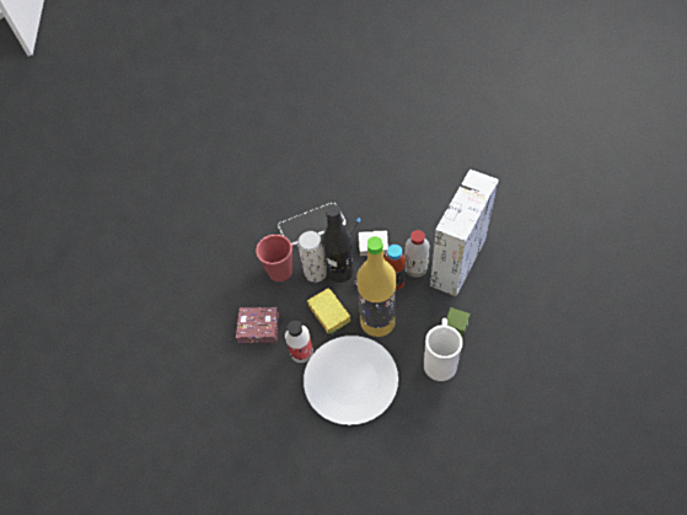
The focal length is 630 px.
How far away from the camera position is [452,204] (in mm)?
1271

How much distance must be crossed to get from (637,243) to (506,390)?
49.4 centimetres

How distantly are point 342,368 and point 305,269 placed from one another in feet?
0.790

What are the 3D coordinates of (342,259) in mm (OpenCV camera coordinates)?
(-3, 6, 1366)

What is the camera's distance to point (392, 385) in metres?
1.280

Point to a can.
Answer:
(312,256)

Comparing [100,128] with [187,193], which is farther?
[100,128]

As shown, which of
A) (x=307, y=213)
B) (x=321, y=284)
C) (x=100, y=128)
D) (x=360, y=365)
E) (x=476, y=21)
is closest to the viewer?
(x=360, y=365)

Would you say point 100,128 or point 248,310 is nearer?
point 248,310

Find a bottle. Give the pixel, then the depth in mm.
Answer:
(417, 255), 1363 mm

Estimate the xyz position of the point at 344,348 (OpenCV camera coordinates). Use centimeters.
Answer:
(0.3, 19.5, 133.6)

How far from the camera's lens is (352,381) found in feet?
4.265

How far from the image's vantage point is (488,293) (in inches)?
55.13

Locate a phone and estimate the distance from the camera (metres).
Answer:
[305, 224], 1.531 metres

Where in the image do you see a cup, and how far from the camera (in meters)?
(273, 253), 1.454 meters

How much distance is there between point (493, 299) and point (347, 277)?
0.332 meters

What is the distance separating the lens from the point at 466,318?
1.319 m

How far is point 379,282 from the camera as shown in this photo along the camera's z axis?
119.0 cm

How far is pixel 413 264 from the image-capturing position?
1.395 m

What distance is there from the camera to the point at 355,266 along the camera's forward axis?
1.464 meters

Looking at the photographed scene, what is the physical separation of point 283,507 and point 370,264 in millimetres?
485
